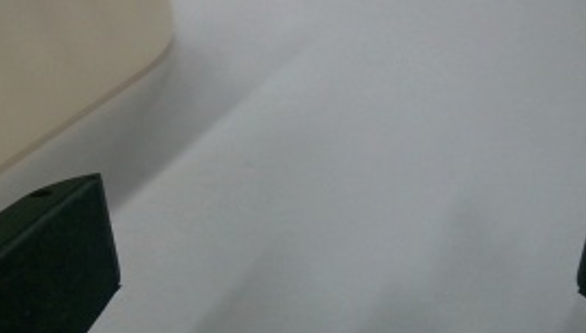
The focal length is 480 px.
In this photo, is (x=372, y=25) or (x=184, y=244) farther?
(x=372, y=25)

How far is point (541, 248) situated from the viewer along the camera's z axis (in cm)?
13.0

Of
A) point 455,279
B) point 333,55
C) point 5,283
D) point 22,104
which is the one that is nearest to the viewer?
point 5,283

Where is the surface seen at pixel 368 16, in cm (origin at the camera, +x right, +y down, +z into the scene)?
(3.0, -5.9, 19.1)

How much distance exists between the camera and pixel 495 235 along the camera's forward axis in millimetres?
133

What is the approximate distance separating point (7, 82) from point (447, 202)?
5.14 inches

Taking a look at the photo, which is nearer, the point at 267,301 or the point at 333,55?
the point at 267,301

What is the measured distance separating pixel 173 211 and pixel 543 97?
12.9 centimetres

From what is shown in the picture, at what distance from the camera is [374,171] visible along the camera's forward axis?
0.148 metres

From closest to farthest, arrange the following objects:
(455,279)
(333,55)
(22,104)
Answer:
(455,279) < (22,104) < (333,55)

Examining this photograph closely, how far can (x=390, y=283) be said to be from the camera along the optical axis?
0.415 feet

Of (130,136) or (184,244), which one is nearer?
(184,244)

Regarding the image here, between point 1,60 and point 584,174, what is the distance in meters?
0.172

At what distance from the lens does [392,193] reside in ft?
0.470

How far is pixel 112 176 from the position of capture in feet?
0.504

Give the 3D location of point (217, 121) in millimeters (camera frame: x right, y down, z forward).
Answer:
(-25, -15, 164)

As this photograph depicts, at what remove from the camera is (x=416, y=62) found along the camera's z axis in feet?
0.575

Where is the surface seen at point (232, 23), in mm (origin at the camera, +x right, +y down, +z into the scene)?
(-23, -56, 193)

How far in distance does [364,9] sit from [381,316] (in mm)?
125

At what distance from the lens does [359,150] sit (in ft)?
0.504

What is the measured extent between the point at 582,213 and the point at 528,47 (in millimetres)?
71

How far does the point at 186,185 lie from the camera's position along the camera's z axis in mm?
150

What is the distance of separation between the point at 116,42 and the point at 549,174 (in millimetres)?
144
